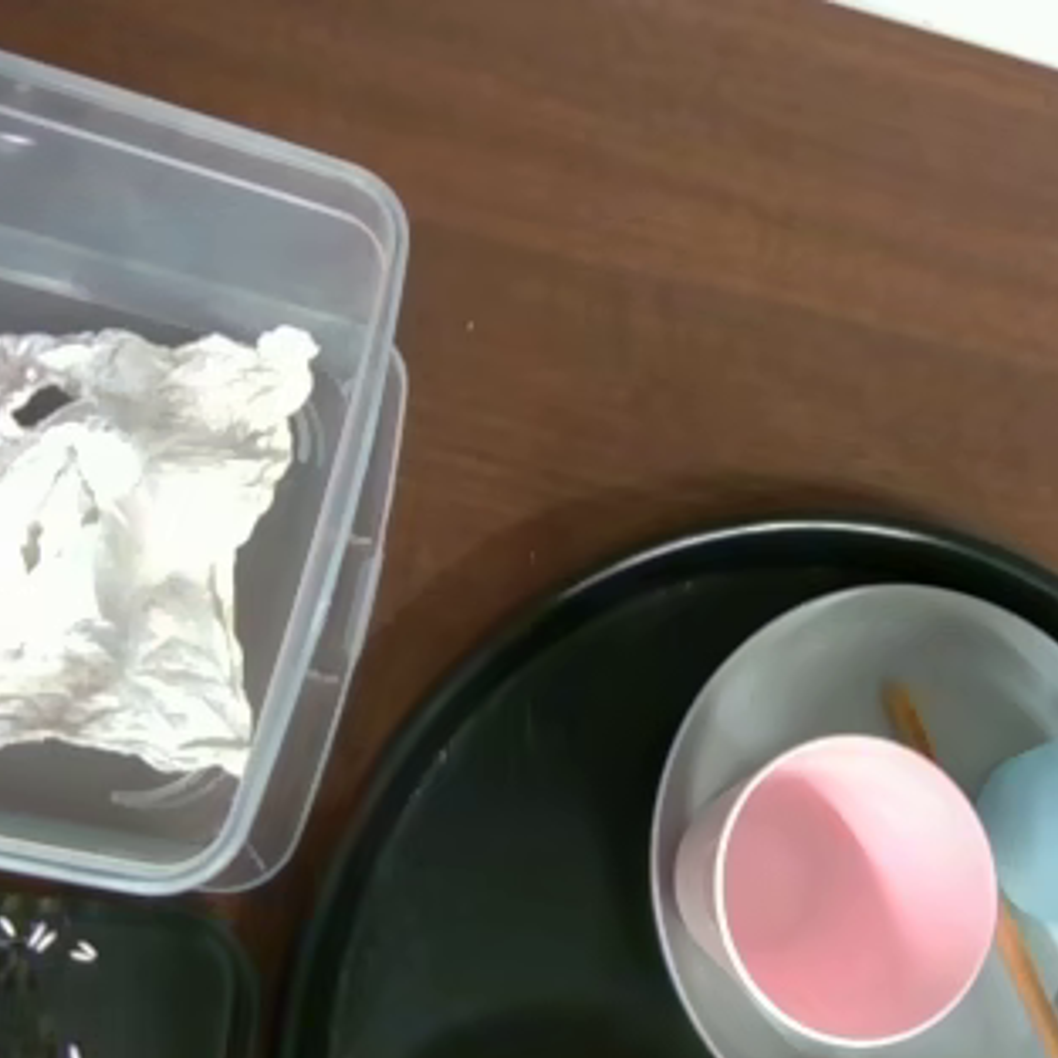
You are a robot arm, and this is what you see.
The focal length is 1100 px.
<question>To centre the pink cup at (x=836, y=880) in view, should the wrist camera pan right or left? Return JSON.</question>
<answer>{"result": "right"}</answer>
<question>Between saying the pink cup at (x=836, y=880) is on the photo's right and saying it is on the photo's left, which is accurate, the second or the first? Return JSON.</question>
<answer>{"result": "the first"}</answer>
